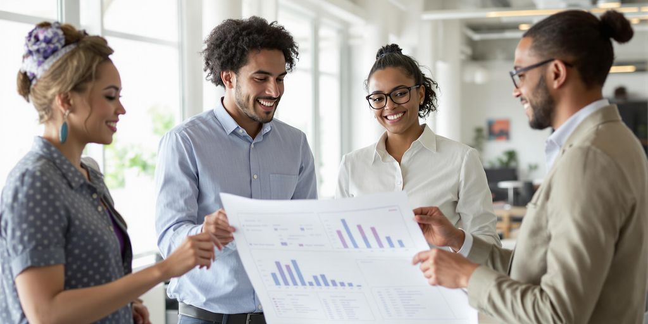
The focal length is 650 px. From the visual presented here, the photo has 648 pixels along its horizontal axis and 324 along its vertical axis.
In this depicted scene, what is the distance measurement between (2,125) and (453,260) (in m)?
3.33

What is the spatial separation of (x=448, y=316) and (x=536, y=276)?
301mm

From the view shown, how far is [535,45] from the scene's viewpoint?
1559mm

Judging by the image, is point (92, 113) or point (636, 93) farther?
point (636, 93)

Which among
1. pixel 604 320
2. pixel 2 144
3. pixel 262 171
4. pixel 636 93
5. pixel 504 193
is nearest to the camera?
pixel 604 320

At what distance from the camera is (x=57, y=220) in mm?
1428

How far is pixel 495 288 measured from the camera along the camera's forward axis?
147 centimetres

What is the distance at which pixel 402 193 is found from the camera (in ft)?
5.08

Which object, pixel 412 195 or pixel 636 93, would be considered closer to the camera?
pixel 412 195

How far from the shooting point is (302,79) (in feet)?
29.5

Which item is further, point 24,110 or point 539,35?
point 24,110

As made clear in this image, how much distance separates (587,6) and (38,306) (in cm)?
1017

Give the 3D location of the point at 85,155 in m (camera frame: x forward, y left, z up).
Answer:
(4.41, 1.61, 0.05)

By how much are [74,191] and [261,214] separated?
1.50ft

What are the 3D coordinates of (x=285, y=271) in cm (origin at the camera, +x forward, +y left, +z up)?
(177, 10, -30)

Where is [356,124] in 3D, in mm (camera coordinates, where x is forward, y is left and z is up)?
(10945, -547, 632)

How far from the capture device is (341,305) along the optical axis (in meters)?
1.77

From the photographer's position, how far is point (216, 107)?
239cm

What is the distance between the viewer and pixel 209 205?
2188 mm

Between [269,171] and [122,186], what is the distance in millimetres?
3162

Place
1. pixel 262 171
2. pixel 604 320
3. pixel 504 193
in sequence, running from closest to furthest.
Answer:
pixel 604 320
pixel 262 171
pixel 504 193

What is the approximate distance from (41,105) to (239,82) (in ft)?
2.92

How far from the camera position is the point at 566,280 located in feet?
4.50
